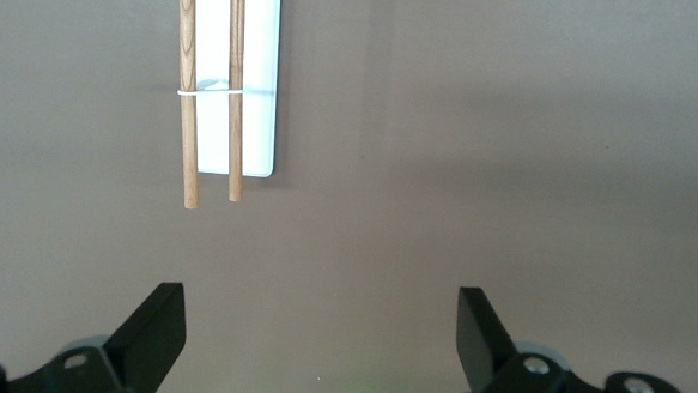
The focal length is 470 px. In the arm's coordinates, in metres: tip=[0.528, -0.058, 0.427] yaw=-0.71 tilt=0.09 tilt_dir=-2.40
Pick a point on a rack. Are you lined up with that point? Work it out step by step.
Rack: pixel (235, 85)
Going straight down, the gripper lands at: (346, 126)
Offset right in the picture: about -0.111 m
Offset up in the picture: about 0.060 m
Picture right, in the arm's axes = (cos(yaw), sin(yaw)) = (cos(-0.71), sin(-0.71)) = (0.758, -0.652)
Picture up, in the arm's axes = (-sin(yaw), cos(yaw)) = (0.652, 0.758)
Move = offset right * picture right + offset up * picture up = -0.111 * (0.758, -0.652) + 0.060 * (0.652, 0.758) = (-0.045, 0.118) m
Target = tip + move = (0.528, -0.058) + (-0.045, 0.118) = (0.483, 0.060) m
Length of the move = sqrt((-0.045)^2 + 0.118^2) = 0.126 m
Lined up (within 0.02 m)? 0.126 >= 0.02, so no
